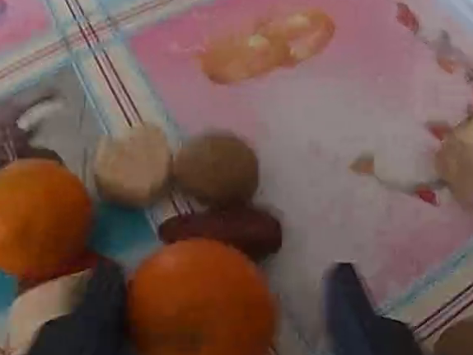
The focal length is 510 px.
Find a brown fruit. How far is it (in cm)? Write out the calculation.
Location: (250, 230)
Opposite edges: (172, 217), (281, 239)
Size in pixels = √((281 - 172)² + (239 - 217)²) = 111 px
Physical size ≈ 3.0 cm
Depth = focal length × physical size / size in pixels = 510 × 3.0 / 111 = 13.8 cm
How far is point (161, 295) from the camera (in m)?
0.10
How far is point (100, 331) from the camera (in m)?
0.09
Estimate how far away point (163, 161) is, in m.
0.14
